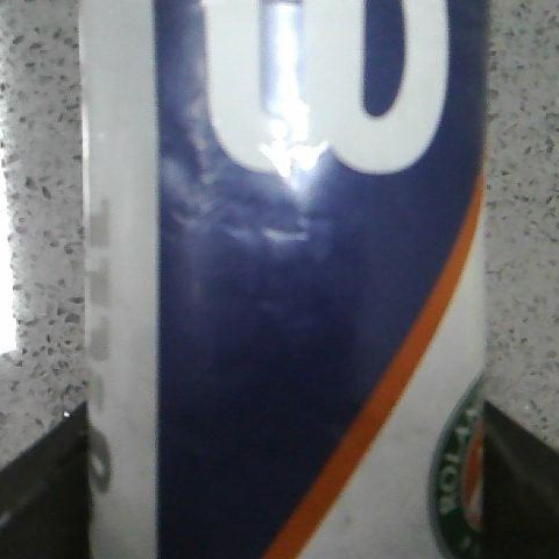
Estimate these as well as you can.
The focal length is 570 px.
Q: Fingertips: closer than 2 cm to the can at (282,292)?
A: No.
